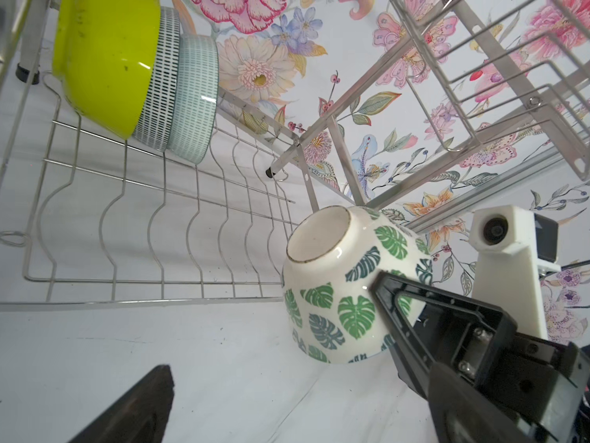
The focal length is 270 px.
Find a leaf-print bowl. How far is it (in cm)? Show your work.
Pixel: (345, 245)
Opposite edges: (303, 352), (386, 217)
Size in the image = sqrt((386 - 303)^2 + (352 - 217)^2) = 158 px
Physical size: about 10.7 cm
Distance = focal length * physical size / size in the image = 270 * 10.7 / 158 = 18.3 cm
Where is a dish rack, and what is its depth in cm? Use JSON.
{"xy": [243, 278], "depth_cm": 34.1}
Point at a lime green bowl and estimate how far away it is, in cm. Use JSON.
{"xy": [106, 35], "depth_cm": 17.6}
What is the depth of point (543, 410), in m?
0.132
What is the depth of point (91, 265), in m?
0.232
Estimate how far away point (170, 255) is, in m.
0.286
